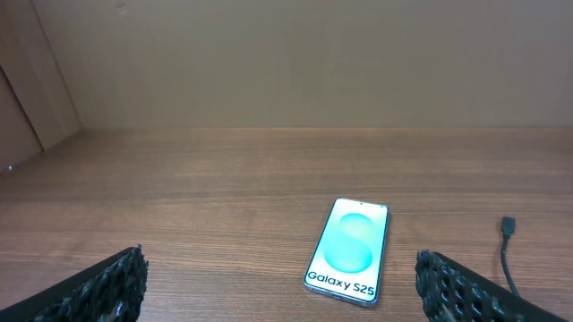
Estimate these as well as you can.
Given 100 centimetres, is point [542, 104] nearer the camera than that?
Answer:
Yes.
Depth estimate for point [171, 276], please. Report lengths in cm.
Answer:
29.9 centimetres.
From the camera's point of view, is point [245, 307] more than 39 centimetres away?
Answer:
No.
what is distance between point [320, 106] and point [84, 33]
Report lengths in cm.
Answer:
52.3 centimetres.
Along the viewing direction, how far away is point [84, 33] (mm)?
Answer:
609 millimetres.
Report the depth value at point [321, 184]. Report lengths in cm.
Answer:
43.8 centimetres.
